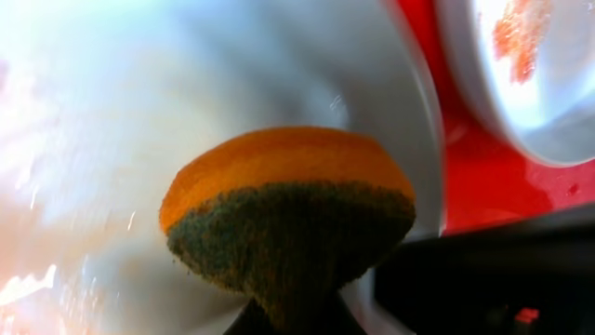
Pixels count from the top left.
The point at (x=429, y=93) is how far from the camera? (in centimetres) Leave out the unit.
11.5

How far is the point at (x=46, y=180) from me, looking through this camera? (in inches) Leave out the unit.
2.7

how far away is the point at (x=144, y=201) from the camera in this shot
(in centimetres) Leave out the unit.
8.0

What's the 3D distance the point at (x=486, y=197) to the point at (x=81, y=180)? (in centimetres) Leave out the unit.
15.9

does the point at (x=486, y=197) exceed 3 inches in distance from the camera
yes

